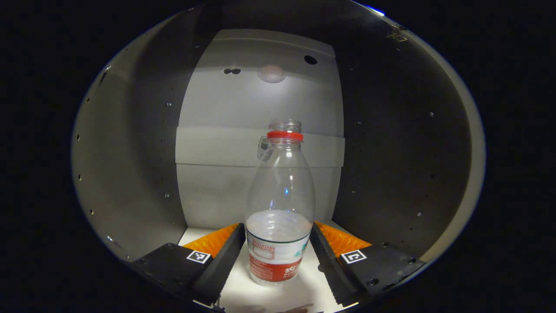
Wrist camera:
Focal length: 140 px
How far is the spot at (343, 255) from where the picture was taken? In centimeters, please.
6.5 centimeters

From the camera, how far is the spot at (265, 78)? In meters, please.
0.251 meters

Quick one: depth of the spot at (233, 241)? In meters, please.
0.100 meters

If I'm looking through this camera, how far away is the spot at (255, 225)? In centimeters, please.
10.2 centimeters

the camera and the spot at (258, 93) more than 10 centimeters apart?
Yep

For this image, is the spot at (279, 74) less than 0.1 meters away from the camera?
Nope

